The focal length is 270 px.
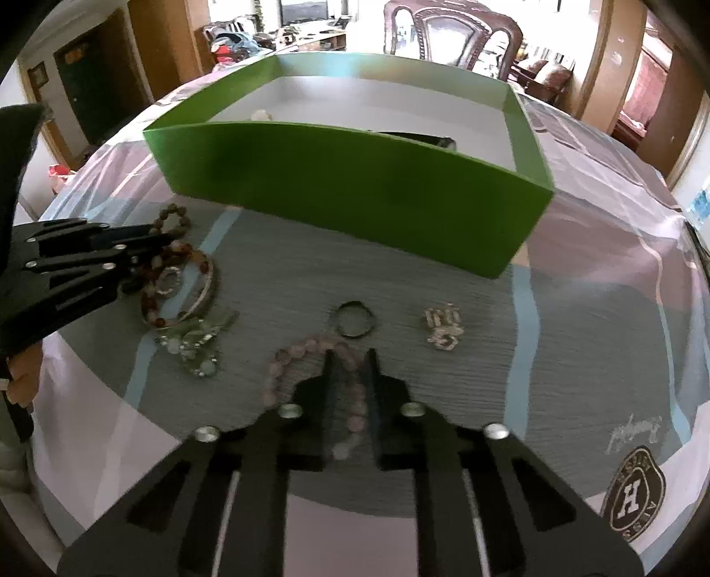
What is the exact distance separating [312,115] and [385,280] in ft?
0.729

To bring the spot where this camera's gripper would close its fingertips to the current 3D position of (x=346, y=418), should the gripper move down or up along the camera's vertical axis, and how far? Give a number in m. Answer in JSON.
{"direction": "down", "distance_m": 0.023}

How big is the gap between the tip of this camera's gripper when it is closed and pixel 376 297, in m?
0.039

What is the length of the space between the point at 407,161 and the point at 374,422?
0.105 meters

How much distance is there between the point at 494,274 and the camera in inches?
5.78

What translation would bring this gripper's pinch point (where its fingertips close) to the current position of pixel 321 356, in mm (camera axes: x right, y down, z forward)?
(-16, -3, 2)

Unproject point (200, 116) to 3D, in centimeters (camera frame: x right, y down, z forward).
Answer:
(-14.2, -16.2, 19.1)

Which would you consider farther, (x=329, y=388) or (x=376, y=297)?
(x=376, y=297)

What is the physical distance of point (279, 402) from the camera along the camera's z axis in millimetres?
119

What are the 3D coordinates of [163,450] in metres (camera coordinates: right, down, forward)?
(-0.100, 0.086, 0.101)

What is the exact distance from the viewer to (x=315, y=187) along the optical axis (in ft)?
0.472

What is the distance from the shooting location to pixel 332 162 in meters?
0.124

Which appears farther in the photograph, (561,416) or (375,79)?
(375,79)

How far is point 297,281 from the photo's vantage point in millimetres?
153

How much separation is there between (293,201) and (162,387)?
0.136m

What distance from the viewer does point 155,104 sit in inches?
15.16

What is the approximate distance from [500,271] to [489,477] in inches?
4.68

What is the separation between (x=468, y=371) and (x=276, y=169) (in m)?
0.150

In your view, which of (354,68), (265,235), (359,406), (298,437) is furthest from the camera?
(354,68)

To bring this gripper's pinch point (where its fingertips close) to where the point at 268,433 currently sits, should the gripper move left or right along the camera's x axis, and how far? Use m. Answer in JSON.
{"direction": "left", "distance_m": 0.024}

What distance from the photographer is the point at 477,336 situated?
0.439 ft

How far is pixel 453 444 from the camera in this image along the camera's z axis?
2.43 inches

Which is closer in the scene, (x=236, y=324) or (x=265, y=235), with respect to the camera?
(x=236, y=324)

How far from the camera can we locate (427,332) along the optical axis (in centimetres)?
13.6

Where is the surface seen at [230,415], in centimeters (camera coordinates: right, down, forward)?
(-5.9, 6.2, 11.5)

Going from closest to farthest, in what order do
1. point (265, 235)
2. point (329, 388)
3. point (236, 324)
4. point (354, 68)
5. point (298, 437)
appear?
point (298, 437) → point (329, 388) → point (236, 324) → point (265, 235) → point (354, 68)

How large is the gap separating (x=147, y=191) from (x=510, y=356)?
1.107 ft
